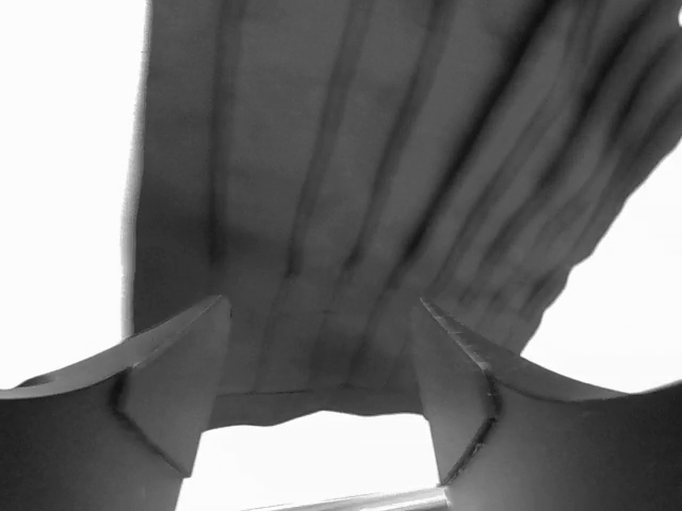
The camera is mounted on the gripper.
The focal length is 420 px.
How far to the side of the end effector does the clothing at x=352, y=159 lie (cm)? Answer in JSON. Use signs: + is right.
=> {"right_cm": 1.5}
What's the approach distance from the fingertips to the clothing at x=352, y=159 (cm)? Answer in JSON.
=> {"result_cm": 10.8}
